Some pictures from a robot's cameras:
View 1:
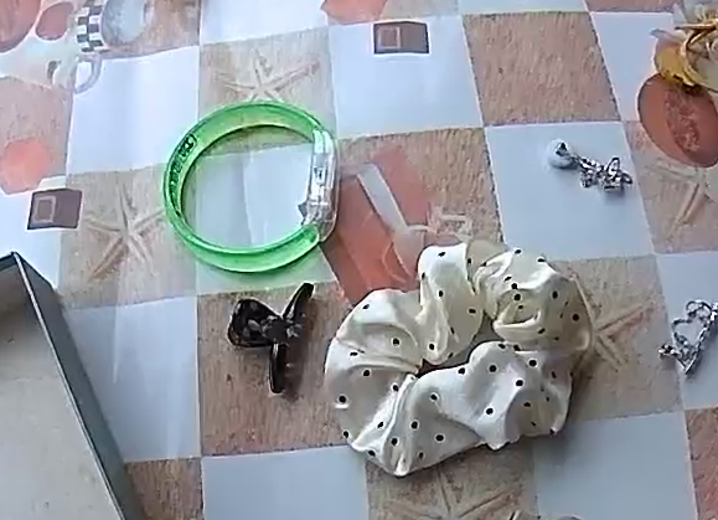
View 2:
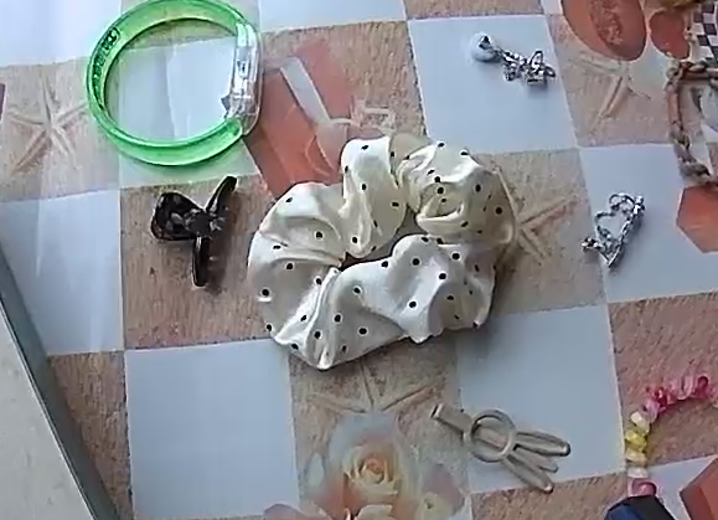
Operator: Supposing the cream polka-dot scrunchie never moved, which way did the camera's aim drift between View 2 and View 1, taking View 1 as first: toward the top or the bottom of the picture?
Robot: the bottom
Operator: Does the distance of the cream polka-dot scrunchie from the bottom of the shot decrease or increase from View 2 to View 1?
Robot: decrease
